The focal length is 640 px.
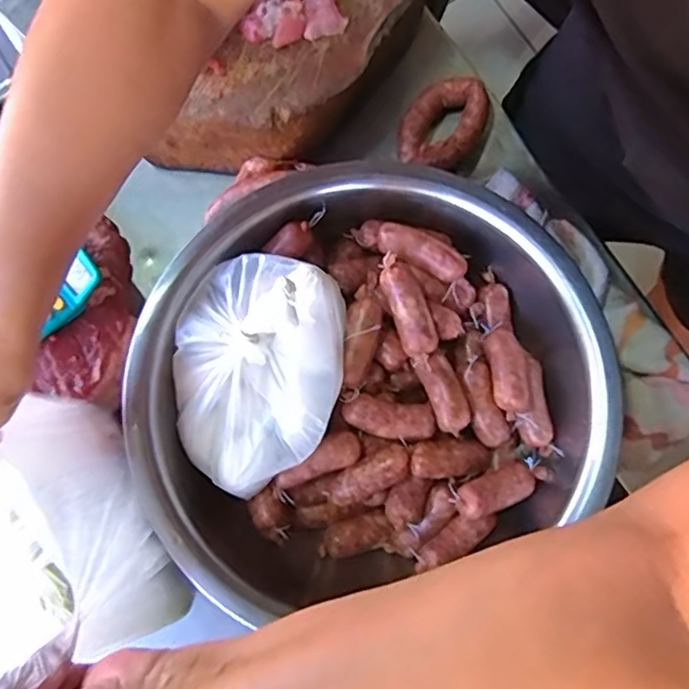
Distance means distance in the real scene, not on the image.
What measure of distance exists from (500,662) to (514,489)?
0.30 meters

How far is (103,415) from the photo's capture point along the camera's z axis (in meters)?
0.59

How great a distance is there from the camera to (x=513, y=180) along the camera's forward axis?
2.061ft

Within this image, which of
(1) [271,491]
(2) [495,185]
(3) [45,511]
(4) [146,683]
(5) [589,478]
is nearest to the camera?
(4) [146,683]

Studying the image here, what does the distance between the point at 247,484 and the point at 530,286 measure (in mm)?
306

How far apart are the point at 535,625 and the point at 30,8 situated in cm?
66.8

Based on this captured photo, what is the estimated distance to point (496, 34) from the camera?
1.42 m

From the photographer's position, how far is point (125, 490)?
0.49 meters

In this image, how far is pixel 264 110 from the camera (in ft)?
1.90

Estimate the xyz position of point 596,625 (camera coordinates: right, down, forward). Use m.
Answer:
(0.094, 0.106, 0.240)

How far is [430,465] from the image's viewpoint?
529mm

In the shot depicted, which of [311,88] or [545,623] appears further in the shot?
[311,88]

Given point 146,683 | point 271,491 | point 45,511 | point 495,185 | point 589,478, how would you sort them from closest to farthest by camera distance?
point 146,683
point 45,511
point 589,478
point 271,491
point 495,185

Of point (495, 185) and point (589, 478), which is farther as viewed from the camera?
point (495, 185)

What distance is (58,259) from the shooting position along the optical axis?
1.204ft

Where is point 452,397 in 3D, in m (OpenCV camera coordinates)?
(0.090, 0.044, 0.534)

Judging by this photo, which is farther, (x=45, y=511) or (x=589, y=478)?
(x=589, y=478)

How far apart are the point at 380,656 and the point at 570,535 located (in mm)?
95

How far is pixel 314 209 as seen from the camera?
1.825 ft

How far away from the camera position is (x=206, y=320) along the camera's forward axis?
53.1 centimetres

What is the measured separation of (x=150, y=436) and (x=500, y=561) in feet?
1.07

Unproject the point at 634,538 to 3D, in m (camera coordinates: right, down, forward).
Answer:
(0.118, 0.079, 0.260)

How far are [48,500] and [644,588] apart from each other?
1.214 ft
